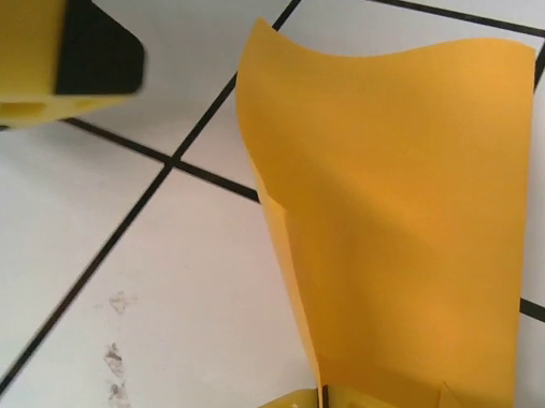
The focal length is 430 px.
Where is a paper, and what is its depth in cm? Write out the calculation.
Pixel: (390, 158)
Opposite edges: (272, 233), (521, 250)
Size in the image = √((521 - 272)² + (250 - 233)²) = 250 px
Actual size ≈ 6.9 cm
Depth = focal length × actual size / size in the image = 430 × 6.9 / 250 = 11.9 cm
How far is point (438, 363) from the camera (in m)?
0.101
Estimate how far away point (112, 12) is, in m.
0.193
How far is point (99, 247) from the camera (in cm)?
14.0
